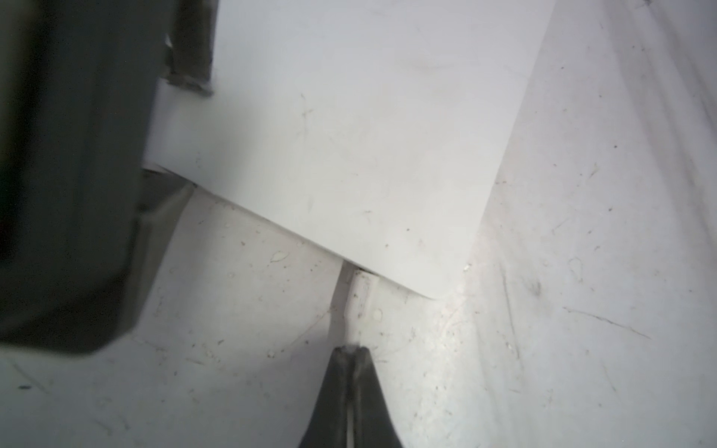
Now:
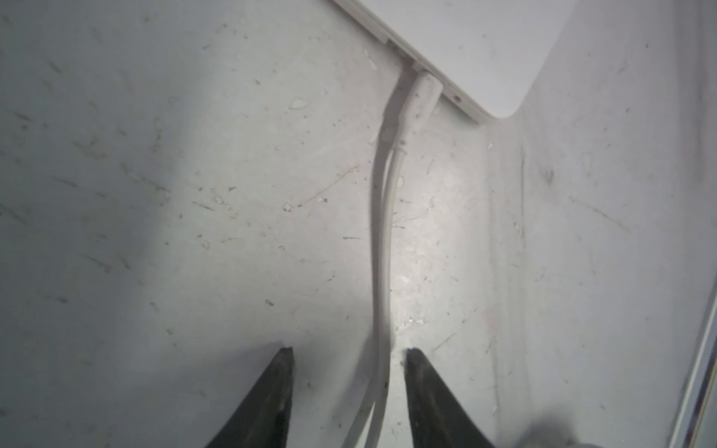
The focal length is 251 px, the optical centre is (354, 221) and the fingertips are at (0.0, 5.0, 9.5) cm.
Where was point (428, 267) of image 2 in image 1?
[418, 401]
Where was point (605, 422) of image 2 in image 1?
out of view
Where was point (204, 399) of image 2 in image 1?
out of view
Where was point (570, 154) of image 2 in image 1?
[555, 263]
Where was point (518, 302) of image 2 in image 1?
[525, 434]
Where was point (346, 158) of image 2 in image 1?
[324, 300]
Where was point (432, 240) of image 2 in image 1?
[418, 372]
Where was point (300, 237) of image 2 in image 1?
[284, 382]
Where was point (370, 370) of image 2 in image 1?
out of view
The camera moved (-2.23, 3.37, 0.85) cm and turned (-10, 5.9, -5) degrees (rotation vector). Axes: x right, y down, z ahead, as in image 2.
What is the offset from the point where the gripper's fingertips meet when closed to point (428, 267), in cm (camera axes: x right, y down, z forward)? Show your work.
Same point in image 1: (418, 401)
Lens distortion: small
Without the rotation = (418, 401) rotated by (10, -5.9, 5) degrees = (374, 342)
Parallax in y = 342 - 267 = 75 px
Pixels from centre = 342 - 221 = 121 px
Depth = (focal length * move down - pixels from centre * move ahead) / parallax = (251 * 3.37 - 121 * 0.85) / 75 = (845.87 - 102.85) / 75 = 743.02 / 75 = 9.9 cm
Right of the camera = (x - centre x) * depth / focal length = (428 - 354) * 9.9 / 251 = 2.9 cm
Down from the camera = (y - centre y) * depth / focal length = (267 - 221) * 9.9 / 251 = 1.8 cm
From the fingertips = (right, down, depth) - fingertips = (2.9, 1.8, 9.9) - (0.0, 5.0, 9.5) = (2.9, -3.2, 0.4) cm
Between the fingers? no
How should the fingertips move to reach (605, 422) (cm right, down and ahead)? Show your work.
Same point in image 1: out of view, so can't triangulate
Depth: about 12.9 cm
Right of the camera: about 13.0 cm
Down from the camera: about 9.7 cm
From the fingertips = (right, down, depth) - fingertips = (13.0, 9.7, 12.9) - (0.0, 5.0, 9.5) = (13.0, 4.7, 3.4) cm
Between the fingers? no
